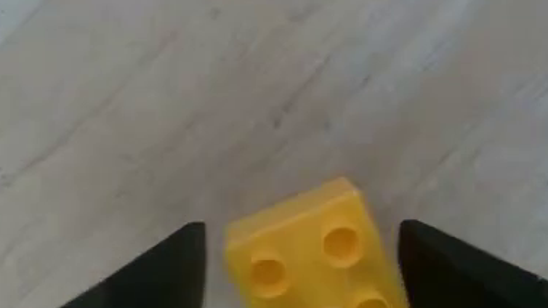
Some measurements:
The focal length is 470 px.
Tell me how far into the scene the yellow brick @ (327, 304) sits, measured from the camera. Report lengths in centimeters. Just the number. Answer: 10
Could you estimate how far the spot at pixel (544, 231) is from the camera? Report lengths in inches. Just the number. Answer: 5
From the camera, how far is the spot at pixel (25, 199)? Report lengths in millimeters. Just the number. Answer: 115
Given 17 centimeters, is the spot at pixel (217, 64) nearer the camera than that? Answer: yes
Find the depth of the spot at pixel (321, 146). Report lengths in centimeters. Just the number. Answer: 11
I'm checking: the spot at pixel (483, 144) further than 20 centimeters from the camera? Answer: no
